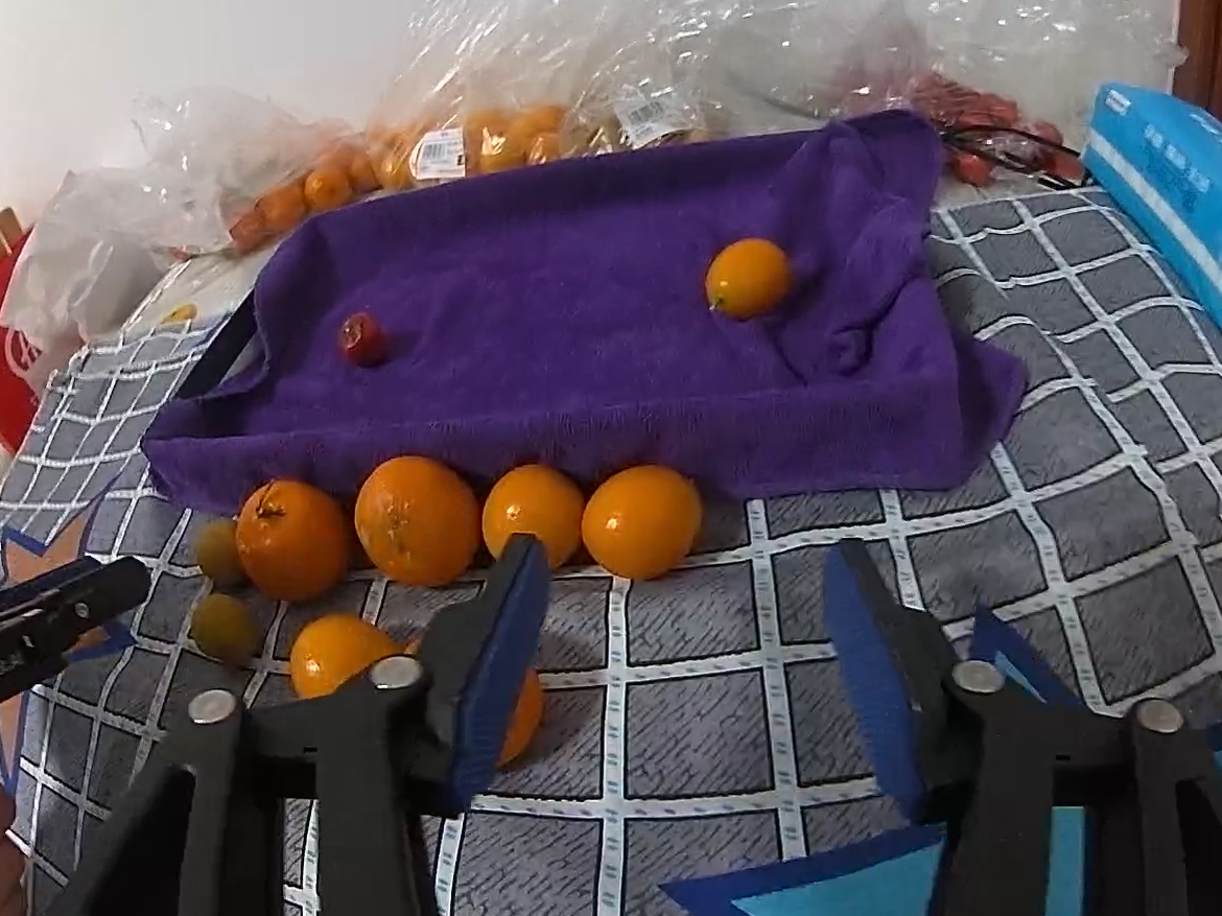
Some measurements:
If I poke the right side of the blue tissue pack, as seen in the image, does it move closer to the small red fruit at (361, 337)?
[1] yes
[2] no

[1] yes

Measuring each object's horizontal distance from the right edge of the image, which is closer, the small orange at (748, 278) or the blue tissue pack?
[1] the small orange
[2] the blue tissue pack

[2] the blue tissue pack

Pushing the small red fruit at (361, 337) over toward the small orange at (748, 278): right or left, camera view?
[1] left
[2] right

[2] right

